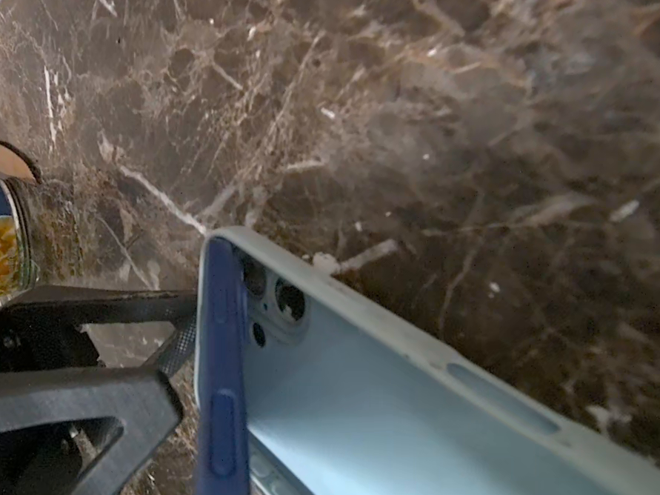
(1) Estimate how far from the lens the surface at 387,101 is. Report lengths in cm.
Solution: 12.2 centimetres
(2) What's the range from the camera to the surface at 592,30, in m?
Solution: 0.096 metres
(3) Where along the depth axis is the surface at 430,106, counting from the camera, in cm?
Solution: 11.6 centimetres
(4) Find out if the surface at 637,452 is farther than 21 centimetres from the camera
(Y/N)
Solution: N
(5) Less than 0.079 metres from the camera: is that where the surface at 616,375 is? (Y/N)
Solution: N
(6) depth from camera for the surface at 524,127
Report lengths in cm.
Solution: 10.5 centimetres
